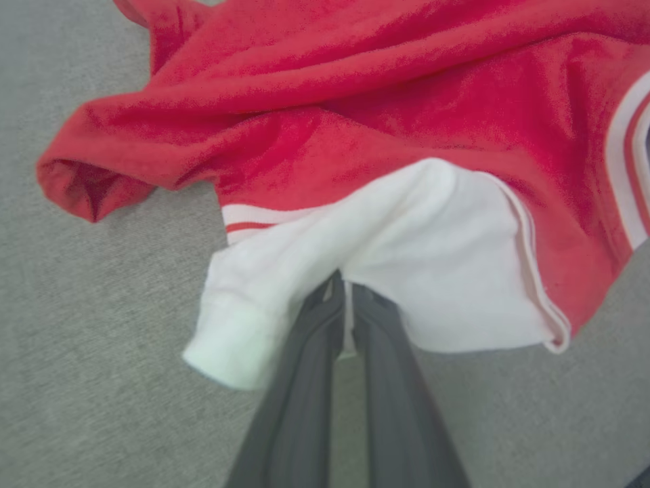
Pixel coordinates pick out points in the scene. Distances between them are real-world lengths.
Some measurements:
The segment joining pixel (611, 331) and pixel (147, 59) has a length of twenty-eight centimetres.
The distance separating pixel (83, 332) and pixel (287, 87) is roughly thirteen centimetres.
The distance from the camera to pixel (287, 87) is thirteen centimetres.
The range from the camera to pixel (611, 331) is fourteen centimetres.
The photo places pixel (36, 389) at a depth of fourteen centimetres.
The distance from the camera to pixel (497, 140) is fifteen centimetres.
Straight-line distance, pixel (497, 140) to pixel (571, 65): five centimetres.
